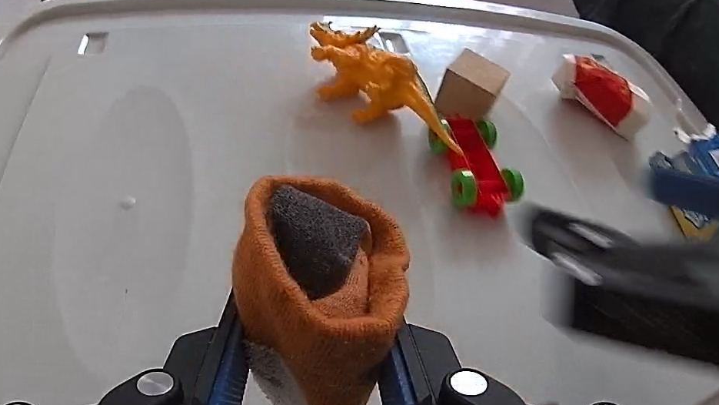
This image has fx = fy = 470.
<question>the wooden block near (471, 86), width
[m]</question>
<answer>The real width of the wooden block near (471, 86) is roughly 0.035 meters.</answer>
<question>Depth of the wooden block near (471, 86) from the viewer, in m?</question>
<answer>The wooden block near (471, 86) sits 0.270 meters from the camera.</answer>
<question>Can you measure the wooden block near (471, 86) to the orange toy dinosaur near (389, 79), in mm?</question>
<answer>The estimated distance from the orange toy dinosaur near (389, 79) to the wooden block near (471, 86) is 52 millimeters.</answer>
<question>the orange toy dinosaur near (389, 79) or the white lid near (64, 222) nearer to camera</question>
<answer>Of the orange toy dinosaur near (389, 79) and the white lid near (64, 222), the one in front from the camera's view is the white lid.</answer>
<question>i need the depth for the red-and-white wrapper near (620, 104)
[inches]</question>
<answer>Looking through the camera, the red-and-white wrapper near (620, 104) is about 11.8 inches away.</answer>
